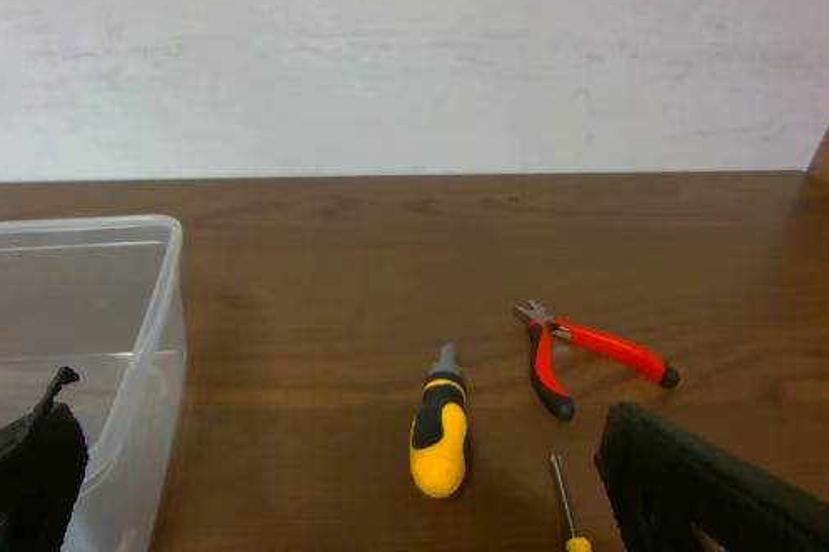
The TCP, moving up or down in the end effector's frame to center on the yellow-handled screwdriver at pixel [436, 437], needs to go 12.3 cm down.
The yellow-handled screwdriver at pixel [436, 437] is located 18.7 cm from the end effector's fingertips.
